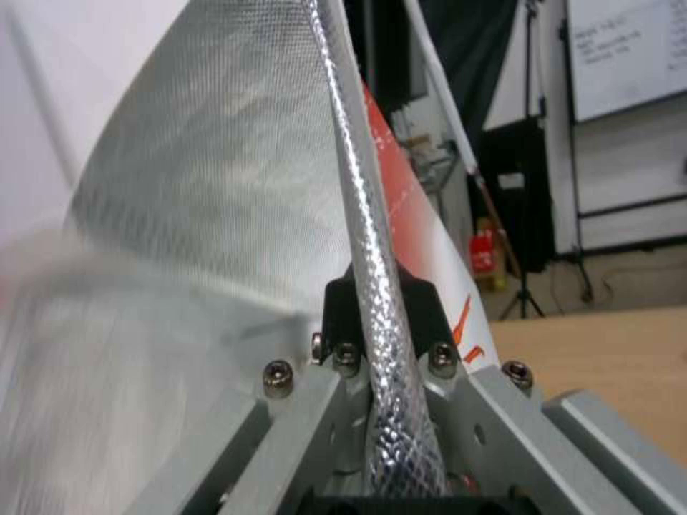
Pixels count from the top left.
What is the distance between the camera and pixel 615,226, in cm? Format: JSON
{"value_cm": 233.6}
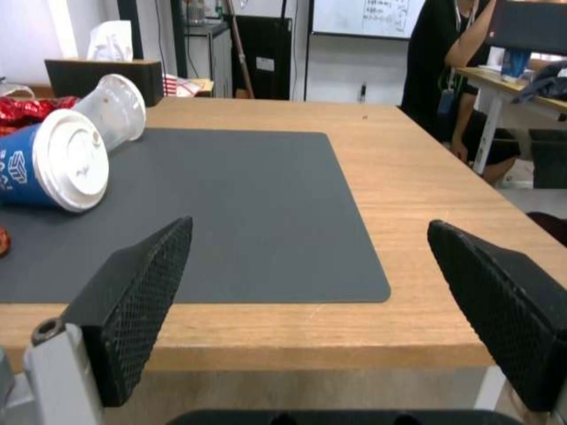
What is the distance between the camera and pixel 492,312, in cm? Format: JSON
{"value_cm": 8.5}
